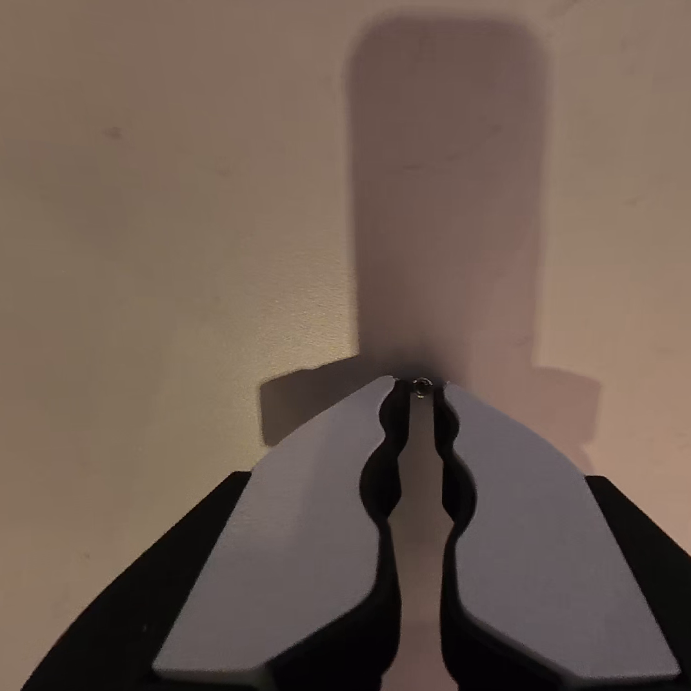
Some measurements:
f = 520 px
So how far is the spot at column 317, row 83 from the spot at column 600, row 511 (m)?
Approximately 0.115 metres.

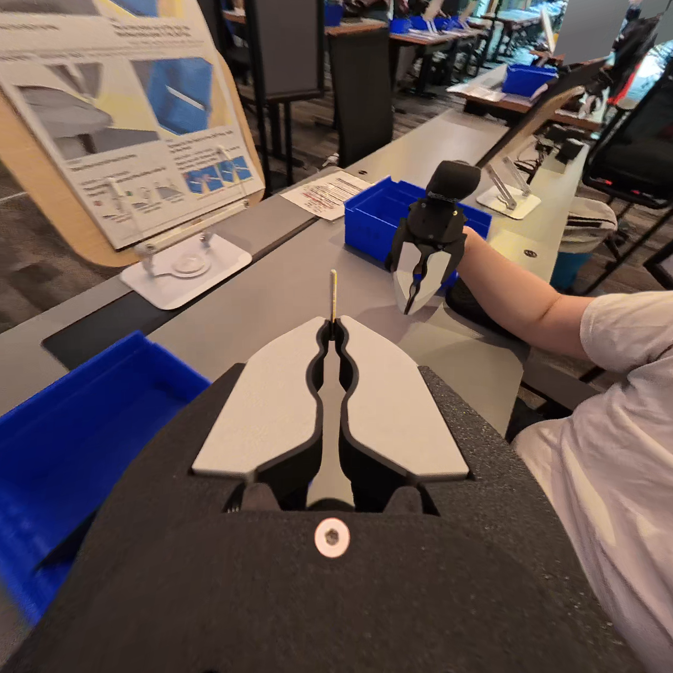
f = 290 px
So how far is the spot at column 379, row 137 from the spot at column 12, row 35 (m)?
Approximately 1.454 metres.

